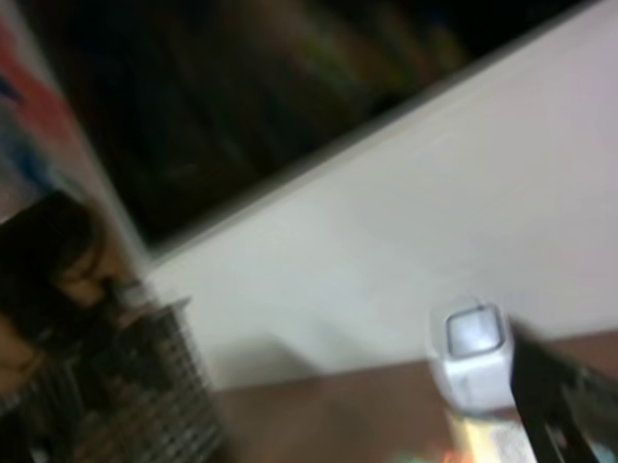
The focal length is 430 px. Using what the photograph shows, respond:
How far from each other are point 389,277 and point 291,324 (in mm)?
218

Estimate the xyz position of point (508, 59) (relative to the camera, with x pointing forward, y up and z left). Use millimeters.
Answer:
(522, 206, -238)

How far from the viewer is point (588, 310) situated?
0.576 metres

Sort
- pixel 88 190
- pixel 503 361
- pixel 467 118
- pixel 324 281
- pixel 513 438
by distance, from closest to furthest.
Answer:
1. pixel 513 438
2. pixel 503 361
3. pixel 467 118
4. pixel 324 281
5. pixel 88 190

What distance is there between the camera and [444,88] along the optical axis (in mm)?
561

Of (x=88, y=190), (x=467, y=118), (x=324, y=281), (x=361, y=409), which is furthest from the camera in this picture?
(x=88, y=190)

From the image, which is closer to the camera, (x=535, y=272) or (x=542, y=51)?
(x=542, y=51)

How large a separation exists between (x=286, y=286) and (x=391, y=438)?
309 millimetres

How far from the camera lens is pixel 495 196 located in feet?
1.896

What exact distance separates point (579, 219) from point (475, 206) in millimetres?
119

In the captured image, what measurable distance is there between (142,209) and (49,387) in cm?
83.3

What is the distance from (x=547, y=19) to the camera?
1.624ft

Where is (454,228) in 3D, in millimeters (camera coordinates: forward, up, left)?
(612, 4, -203)

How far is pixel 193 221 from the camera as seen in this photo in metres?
0.808

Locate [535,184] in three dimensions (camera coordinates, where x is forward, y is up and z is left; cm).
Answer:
(55.3, 6.0, -28.5)

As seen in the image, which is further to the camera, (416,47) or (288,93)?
(288,93)

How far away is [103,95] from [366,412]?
0.746 m

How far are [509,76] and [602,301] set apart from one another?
1.010ft

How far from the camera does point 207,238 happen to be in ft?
2.638

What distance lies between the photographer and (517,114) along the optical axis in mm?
537

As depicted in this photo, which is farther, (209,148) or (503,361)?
(209,148)

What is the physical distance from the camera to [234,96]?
2.270ft

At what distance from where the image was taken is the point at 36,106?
0.815 metres
